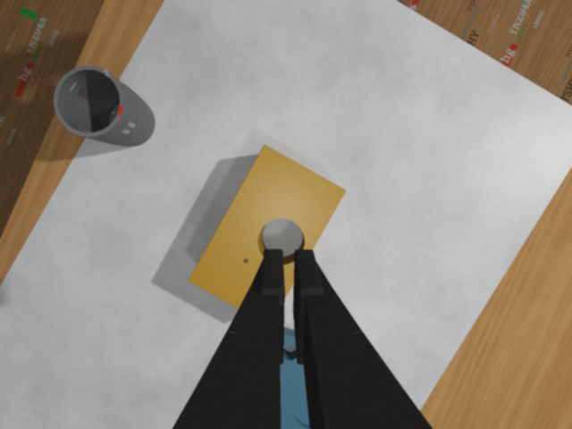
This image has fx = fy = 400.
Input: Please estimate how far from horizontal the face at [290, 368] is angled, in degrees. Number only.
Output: 0
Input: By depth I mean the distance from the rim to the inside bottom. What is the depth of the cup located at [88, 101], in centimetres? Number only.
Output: 8.1
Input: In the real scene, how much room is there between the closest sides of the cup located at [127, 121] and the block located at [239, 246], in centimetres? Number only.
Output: 10.5
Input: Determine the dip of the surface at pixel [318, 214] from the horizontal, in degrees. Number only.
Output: 0
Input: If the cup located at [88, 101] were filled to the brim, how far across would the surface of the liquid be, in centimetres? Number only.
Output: 4.9
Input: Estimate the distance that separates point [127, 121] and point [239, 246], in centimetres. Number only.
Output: 13.7
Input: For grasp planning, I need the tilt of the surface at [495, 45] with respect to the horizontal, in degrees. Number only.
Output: 0
